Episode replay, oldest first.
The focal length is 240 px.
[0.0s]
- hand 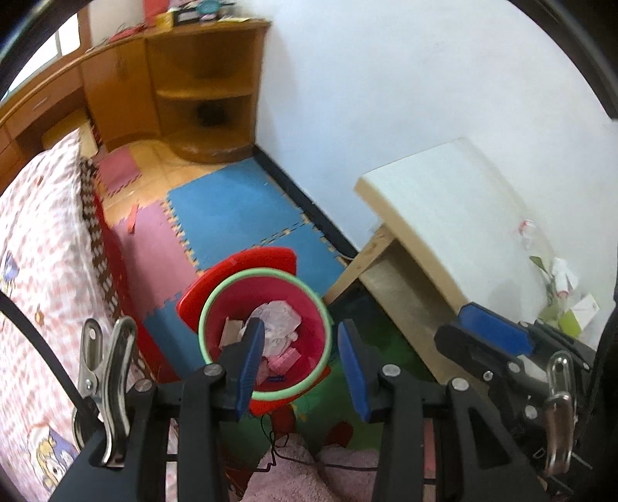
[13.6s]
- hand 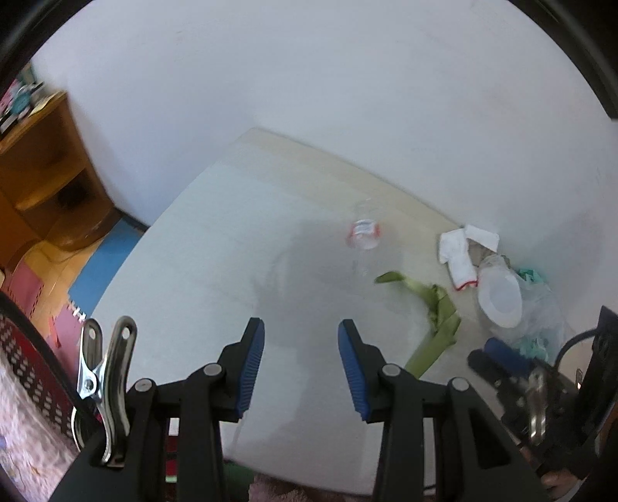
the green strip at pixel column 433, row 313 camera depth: 238 mm
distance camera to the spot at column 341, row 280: 244 mm
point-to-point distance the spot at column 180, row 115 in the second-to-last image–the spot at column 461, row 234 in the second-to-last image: 1476 mm
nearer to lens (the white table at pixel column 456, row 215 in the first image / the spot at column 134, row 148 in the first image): The white table at pixel column 456, row 215 in the first image
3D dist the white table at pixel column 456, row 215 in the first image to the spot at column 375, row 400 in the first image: 268 mm
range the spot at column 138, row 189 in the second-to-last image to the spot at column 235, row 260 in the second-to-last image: 1068 mm
